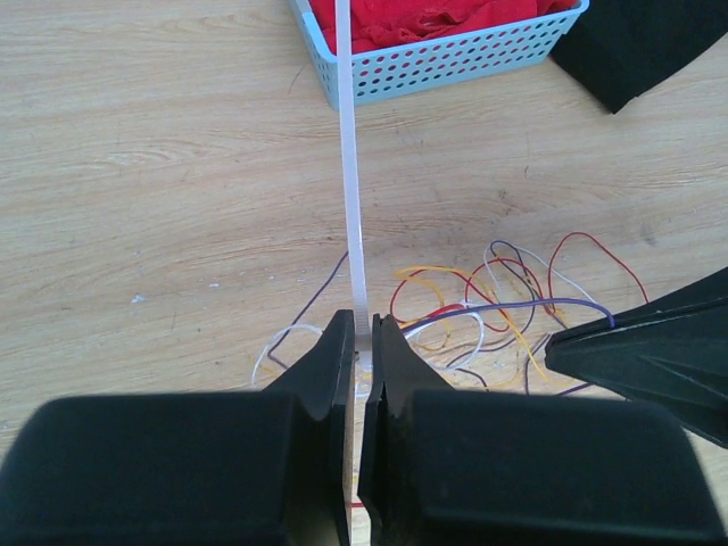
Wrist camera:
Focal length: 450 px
Is point (671, 319) more remote from the camera than point (300, 142)? Return a boolean.
False
What's the length of the vector from point (420, 307) to point (700, 360) (inches)? Roughly is fine.
roughly 10 inches
Depth estimate for point (172, 298), please. Use inches. Roughly is fine.
I'd say 16 inches.
What's the depth of point (700, 360) in this frame (inches)? Roughly is fine.
Point (700, 360) sits about 7 inches away.
Tell me the distance between the camera and point (313, 56). Use inches. Roughly is fine.
19 inches or so.
Tell me the distance between the camera and point (420, 307). Use inches. Roughly is fine.
Close to 17 inches.
Point (218, 317) closer than 8 inches to the lens? Return a boolean.
False
